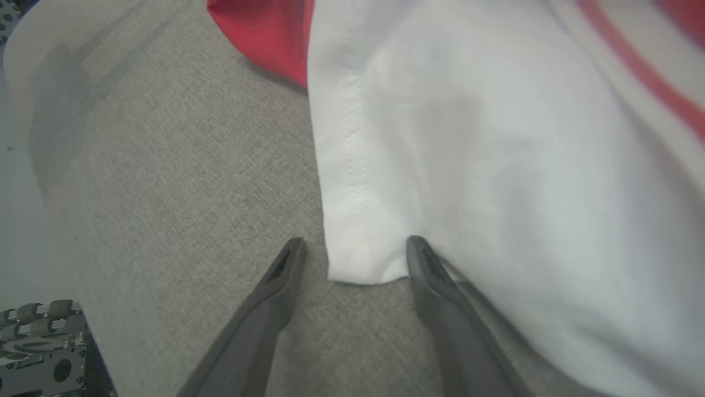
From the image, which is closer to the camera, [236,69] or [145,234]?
[145,234]

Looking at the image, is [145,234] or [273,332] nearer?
[273,332]

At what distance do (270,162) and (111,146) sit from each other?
0.105 meters

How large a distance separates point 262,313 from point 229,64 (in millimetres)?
139

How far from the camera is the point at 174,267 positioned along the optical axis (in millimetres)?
110

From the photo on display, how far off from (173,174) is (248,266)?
0.214 ft

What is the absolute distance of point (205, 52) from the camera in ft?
0.516

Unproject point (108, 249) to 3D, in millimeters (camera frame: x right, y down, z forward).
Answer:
(-110, 13, 122)

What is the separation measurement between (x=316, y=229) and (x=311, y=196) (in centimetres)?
1.4

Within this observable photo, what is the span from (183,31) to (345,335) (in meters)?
0.211

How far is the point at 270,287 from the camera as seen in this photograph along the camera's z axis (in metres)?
0.081

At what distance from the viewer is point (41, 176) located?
0.159m

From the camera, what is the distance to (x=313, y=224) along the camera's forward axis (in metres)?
0.101

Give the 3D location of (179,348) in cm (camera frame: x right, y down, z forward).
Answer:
(-6.1, 4.6, 9.7)

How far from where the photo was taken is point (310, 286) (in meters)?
0.094

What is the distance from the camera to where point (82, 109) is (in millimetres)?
171

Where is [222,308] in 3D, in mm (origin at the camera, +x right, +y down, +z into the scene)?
(-46, 31, 99)

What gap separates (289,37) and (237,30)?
1.03 inches

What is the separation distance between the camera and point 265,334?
0.070 meters

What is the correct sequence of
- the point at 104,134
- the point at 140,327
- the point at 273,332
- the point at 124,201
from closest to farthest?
the point at 273,332 → the point at 140,327 → the point at 124,201 → the point at 104,134

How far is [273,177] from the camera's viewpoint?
0.113 metres

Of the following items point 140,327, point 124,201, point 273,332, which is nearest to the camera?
point 273,332
